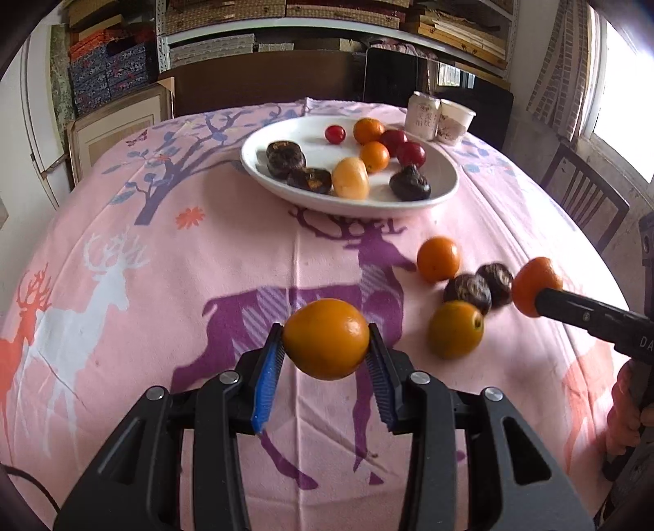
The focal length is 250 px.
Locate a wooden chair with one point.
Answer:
[585, 204]

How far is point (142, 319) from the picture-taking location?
5.73 inches

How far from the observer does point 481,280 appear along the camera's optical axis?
0.541ft

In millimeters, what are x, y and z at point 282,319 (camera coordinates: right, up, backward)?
(-26, -33, -159)

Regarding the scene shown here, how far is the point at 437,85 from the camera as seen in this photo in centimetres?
191.3

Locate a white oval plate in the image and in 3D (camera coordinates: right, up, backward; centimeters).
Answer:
[444,179], at (14.1, 10.4, -25.7)

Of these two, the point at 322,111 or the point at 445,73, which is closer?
the point at 322,111

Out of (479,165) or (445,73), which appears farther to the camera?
(445,73)

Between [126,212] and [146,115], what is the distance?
0.97 meters

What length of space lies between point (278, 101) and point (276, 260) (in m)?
1.05

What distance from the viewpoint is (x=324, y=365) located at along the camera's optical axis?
0.10 metres

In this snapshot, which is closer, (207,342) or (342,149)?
(207,342)

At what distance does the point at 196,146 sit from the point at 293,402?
0.39 metres

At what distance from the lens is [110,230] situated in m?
0.20

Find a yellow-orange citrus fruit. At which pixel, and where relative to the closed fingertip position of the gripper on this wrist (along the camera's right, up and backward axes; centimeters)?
(327, 338), offset (0.2, 0.8, 3.5)

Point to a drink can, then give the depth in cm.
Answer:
(423,114), 36.8 cm

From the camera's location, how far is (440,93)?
1.86m

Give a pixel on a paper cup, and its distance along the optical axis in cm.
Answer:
(456, 122), 36.4 cm

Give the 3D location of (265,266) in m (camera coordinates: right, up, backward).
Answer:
(-0.043, 0.002, -0.185)

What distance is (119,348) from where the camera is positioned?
0.13m

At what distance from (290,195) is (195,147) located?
0.26 metres

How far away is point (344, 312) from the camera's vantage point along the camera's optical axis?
104 mm
